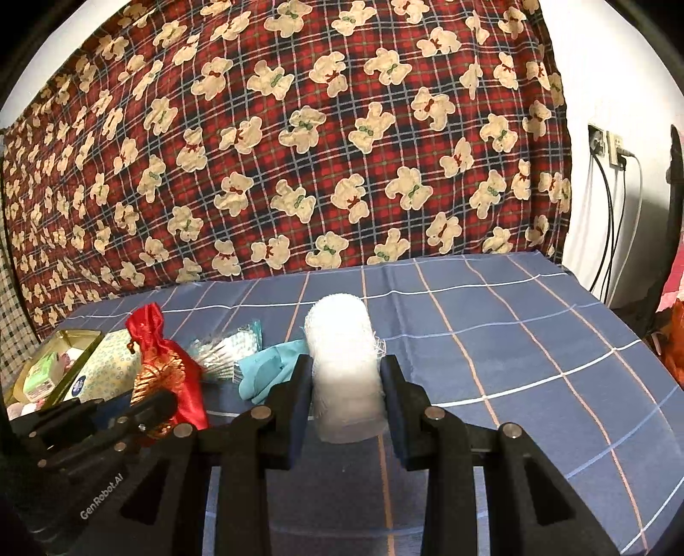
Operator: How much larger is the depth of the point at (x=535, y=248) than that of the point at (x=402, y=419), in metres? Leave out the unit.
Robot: 0.330
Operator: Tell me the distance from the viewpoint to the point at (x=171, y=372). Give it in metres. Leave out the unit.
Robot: 0.140
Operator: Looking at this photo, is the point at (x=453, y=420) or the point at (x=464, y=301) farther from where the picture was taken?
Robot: point at (x=464, y=301)
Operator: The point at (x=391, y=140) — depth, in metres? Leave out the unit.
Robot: 0.344
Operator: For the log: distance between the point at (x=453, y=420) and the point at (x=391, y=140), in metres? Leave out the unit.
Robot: 0.387
